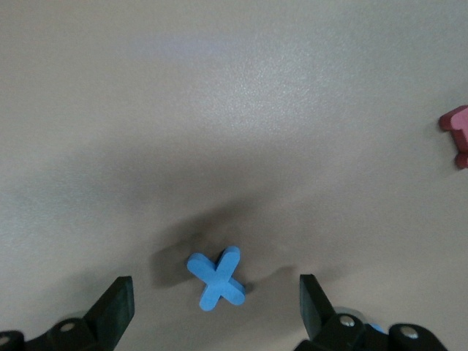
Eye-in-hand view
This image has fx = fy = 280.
[request] What direction, left or right, puts the gripper in line with the pink I-shaped letter at (454, 122)?
[reply] right
[request] To aim the TCP right at the pink I-shaped letter at (454, 122), is that up or down in the image?
[reply] up
